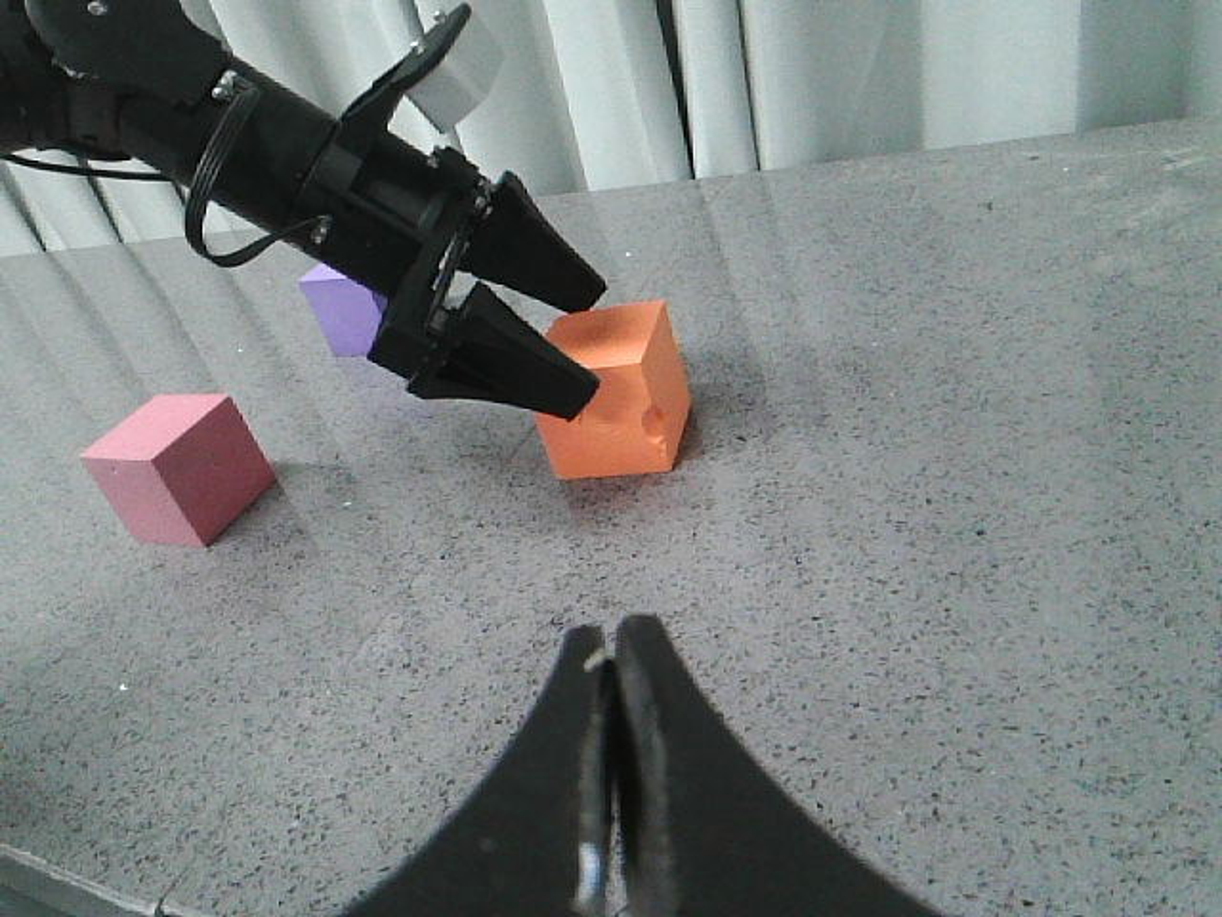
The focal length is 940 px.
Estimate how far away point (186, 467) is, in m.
0.48
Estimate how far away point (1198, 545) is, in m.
0.33
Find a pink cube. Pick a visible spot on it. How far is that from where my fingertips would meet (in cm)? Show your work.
Where the fingertips would meet: pixel (629, 694), depth ≈ 11.7 cm
Pink cube: pixel (180, 469), depth ≈ 47.7 cm
Ahead = object depth - fingertip depth = 47.7 - 11.7 = 36.0 cm
Right of the fingertips ≈ -21.7 cm
Down from the fingertips ≈ -1.5 cm
Distance = √(ahead² + right² + down²) = √(36.0² + (-21.7)² + (-1.5)²) = 42.1 cm
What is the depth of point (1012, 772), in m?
0.28
